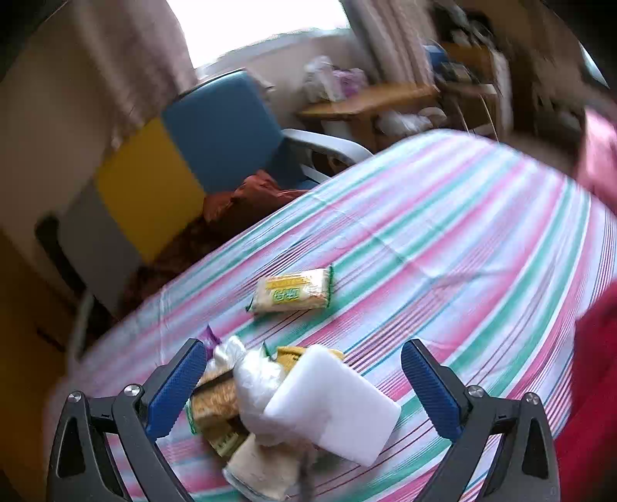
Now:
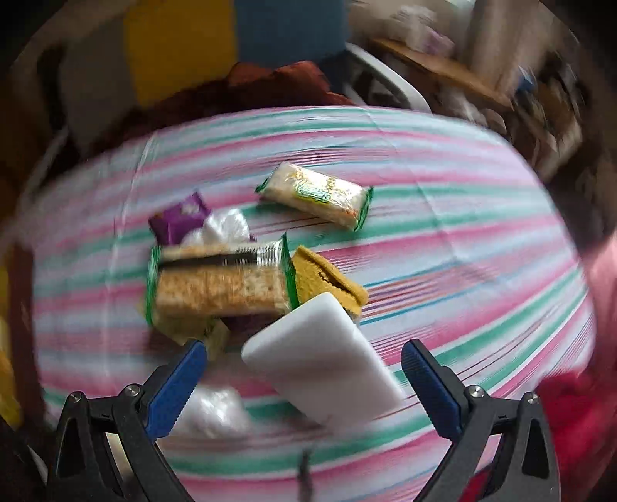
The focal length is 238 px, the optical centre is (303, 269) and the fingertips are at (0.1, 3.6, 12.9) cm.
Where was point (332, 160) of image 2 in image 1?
[298, 256]
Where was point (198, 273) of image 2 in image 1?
[214, 390]
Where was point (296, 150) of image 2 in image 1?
[269, 262]
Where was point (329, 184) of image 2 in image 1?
[296, 280]
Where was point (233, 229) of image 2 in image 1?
[234, 351]
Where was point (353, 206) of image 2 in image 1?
[319, 289]
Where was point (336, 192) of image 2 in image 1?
[304, 285]
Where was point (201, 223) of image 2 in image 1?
[212, 354]
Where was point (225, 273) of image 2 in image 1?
[232, 383]
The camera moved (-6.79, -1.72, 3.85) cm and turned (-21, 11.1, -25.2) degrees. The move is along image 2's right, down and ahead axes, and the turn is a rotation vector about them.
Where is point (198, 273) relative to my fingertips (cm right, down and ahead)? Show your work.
Match in image 1: (214, 390)
Lens distortion: too large to triangulate
Estimated depth ≈ 14.4 cm
Right of the camera ≈ -6.9 cm
Down from the camera ≈ 0.3 cm
Offset = (right, down, depth) - fingertips = (-6.9, 0.3, 14.4) - (0.1, 3.6, 12.9) = (-7.0, -3.3, 1.5) cm
Between the fingers? no
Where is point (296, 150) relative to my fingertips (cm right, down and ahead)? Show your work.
Match in image 1: (269, 262)
Lens distortion: small
Corrected for the turn = (269, 262) rotated by (21, -11.1, 25.2) degrees = (243, 142)
Shift in x = 243 - 296 = -53 px
Pixels from centre = 243 - 303 = -60 px
Depth = (focal length · move right - pixels from centre · move ahead) / shift = (238 · (-6.79) - (-60) · 3.85) / (-53) = (-1616.02 - (-231)) / (-53) = -1385.02 / (-53) = 26.1 cm
Right of the camera ≈ -0.8 cm
Down from the camera ≈ -14.3 cm
Offset = (right, down, depth) - fingertips = (-0.8, -14.3, 26.1) - (0.1, 3.6, 12.9) = (-0.9, -17.9, 13.2) cm
Between the fingers? no
